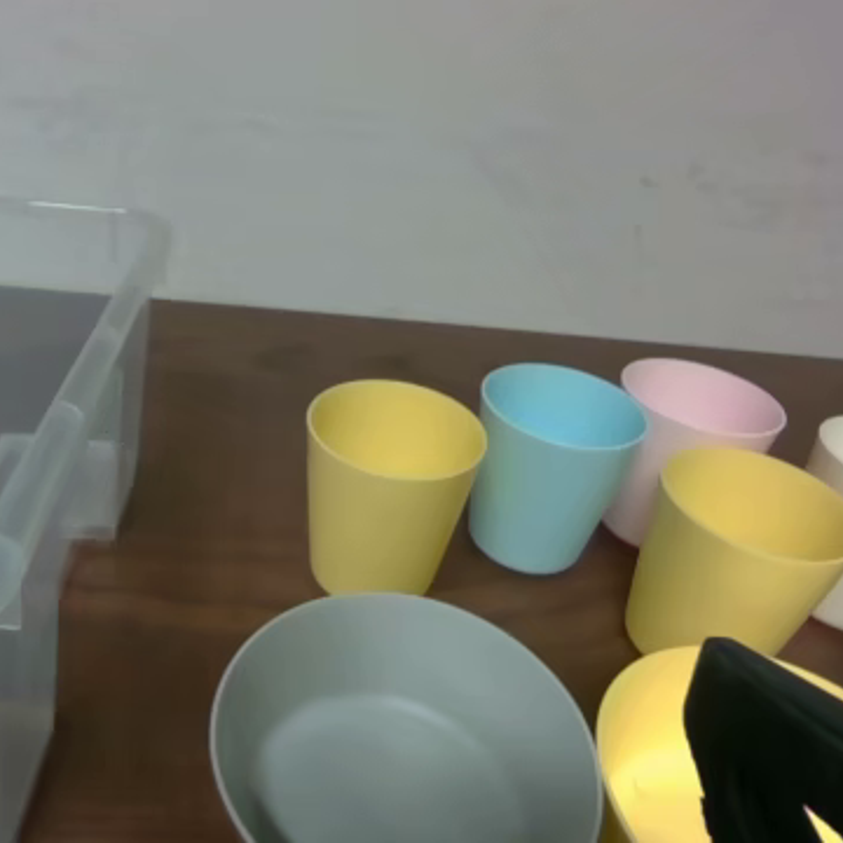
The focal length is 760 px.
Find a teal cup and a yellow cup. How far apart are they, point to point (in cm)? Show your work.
Teal cup: pixel (563, 446), depth ≈ 31.5 cm
Yellow cup: pixel (396, 436), depth ≈ 35.0 cm
Difference across the image ≈ 6.6 cm
Depth difference = 35.0 - 31.5 = 3.5 cm
Distance = √(difference across the image² + depth difference²) = √(6.6² + 3.5²) = 7.5 cm
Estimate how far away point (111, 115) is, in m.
0.519
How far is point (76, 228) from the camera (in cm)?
35.2
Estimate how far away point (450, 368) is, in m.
0.552
